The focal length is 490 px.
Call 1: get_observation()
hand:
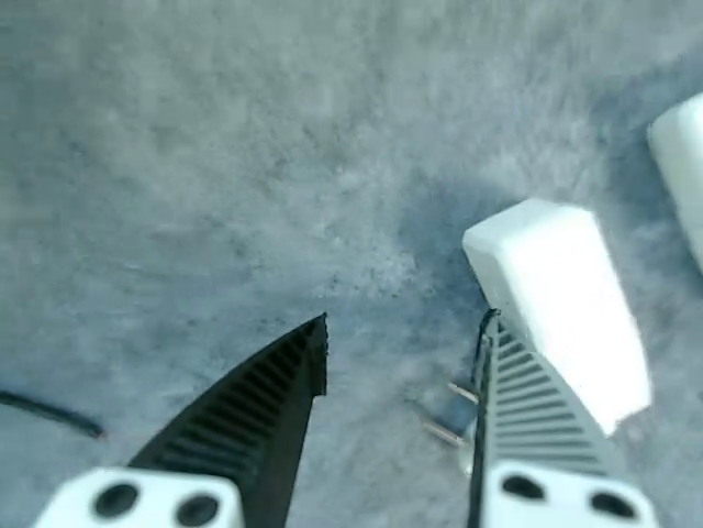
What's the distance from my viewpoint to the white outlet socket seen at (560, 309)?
10.8 cm
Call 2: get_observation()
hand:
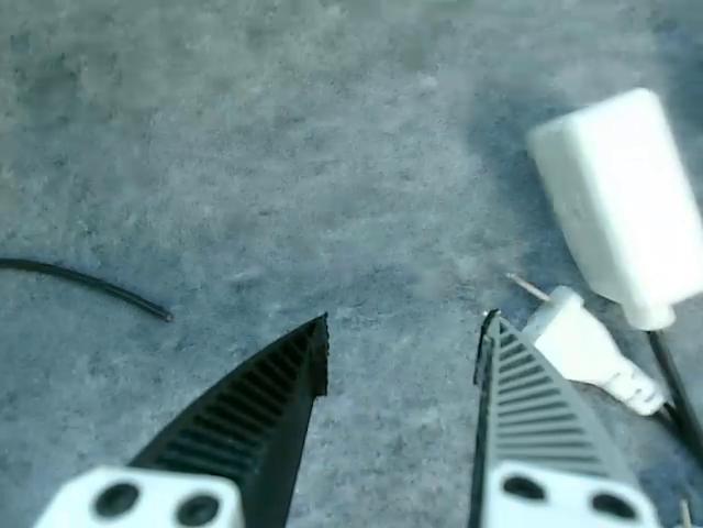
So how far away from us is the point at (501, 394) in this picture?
9.8 cm
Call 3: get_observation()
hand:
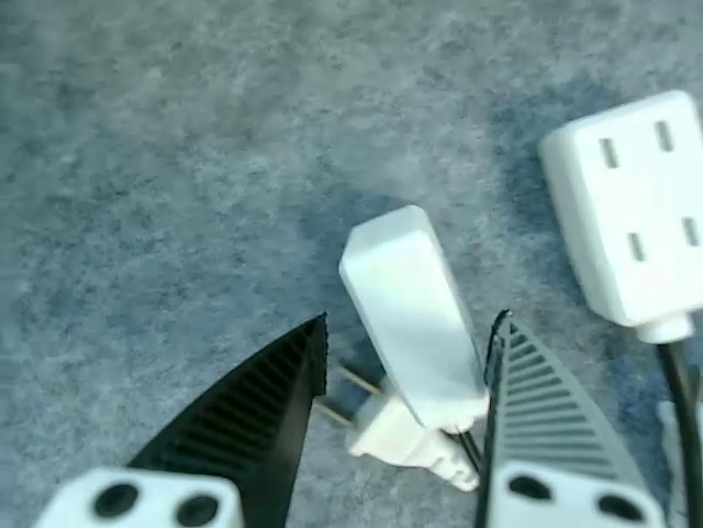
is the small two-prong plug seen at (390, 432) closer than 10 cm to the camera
no
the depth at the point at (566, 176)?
13.3 cm
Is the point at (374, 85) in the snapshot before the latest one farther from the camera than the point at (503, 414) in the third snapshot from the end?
yes
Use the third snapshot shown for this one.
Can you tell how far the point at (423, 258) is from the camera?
13.2 cm
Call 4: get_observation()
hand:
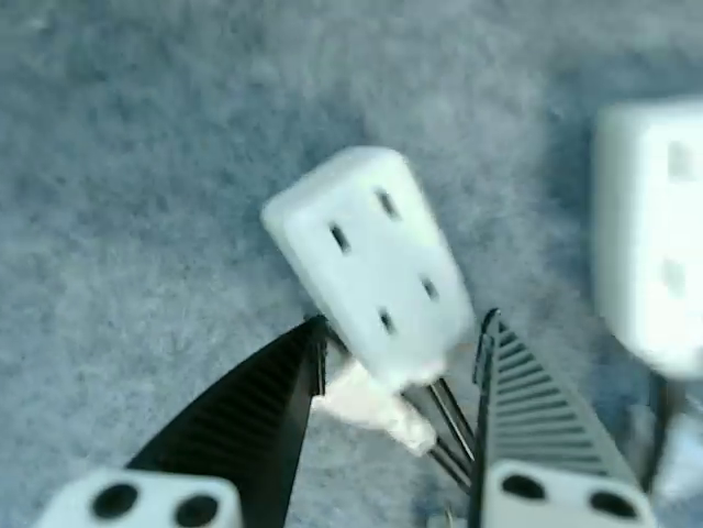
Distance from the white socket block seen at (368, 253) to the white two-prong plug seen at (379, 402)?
4.4 cm
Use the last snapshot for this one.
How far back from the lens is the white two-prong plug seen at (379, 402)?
13.7 cm
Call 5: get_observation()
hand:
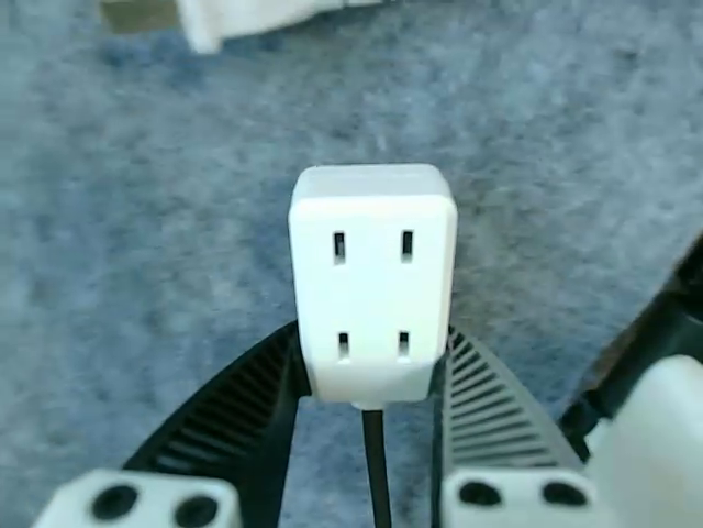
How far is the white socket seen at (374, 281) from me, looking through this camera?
10.7 cm
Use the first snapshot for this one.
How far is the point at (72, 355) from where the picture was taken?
14.8 cm
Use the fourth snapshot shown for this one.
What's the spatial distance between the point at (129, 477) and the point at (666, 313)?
11.7 cm
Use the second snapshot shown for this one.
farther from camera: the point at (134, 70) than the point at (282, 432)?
yes
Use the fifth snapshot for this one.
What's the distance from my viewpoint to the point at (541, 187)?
12.2 cm
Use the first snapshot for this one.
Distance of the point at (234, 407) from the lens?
9.7 cm
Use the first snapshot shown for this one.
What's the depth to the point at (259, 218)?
13.6 cm
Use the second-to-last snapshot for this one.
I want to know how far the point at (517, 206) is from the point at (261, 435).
8.6 cm
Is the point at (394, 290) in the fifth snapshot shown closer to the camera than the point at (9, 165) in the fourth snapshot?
yes
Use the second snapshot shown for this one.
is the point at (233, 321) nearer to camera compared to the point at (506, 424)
no
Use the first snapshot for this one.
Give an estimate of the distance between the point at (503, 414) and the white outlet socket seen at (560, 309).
3.0 cm
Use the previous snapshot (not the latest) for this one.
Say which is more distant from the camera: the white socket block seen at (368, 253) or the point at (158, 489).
the white socket block seen at (368, 253)
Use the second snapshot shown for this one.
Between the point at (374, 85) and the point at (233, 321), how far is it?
8.7 cm
